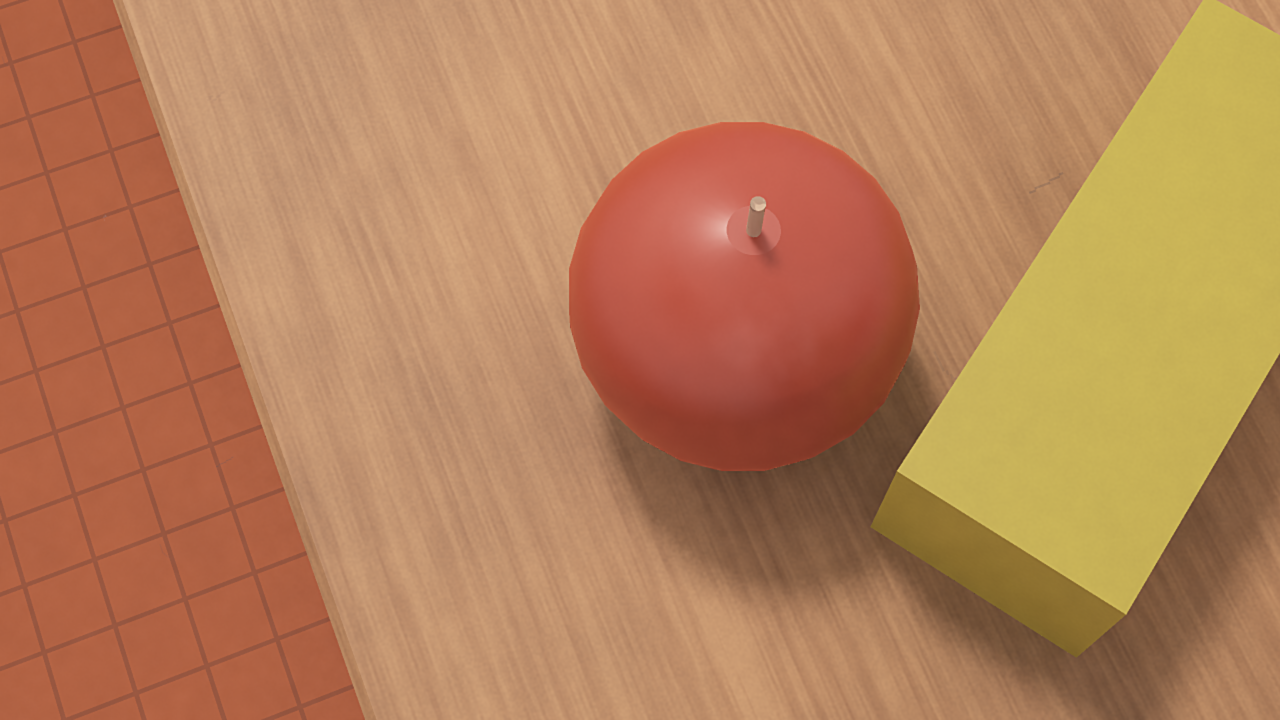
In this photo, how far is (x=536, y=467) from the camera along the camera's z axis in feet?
1.149

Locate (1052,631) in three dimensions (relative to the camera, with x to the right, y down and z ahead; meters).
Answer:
(0.073, 0.048, 0.335)

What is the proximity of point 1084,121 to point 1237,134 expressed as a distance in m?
0.045

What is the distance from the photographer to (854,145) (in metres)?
0.374

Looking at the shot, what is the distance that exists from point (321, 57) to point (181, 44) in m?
0.029

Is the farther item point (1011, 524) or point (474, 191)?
point (474, 191)

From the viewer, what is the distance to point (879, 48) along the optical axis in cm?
38.2

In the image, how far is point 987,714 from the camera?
0.335 meters

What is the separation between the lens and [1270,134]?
13.26 inches

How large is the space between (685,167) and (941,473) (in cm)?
6.7

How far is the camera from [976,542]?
32.0 cm

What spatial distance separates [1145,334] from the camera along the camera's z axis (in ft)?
1.060

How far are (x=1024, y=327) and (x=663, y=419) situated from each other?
0.065 meters

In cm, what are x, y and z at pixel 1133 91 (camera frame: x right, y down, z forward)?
(10.0, -5.4, 37.9)

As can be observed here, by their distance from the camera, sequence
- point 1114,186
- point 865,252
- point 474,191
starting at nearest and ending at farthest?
point 865,252, point 1114,186, point 474,191

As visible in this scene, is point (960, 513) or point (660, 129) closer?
point (960, 513)

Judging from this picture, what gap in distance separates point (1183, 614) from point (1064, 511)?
47mm

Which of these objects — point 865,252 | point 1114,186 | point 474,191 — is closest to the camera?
point 865,252

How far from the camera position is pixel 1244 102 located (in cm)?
33.9

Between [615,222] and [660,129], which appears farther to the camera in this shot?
[660,129]

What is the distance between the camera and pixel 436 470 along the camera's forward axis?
35.0cm

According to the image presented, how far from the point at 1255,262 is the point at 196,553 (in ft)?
3.025

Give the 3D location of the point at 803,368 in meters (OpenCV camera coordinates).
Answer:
(0.027, 0.001, 0.306)
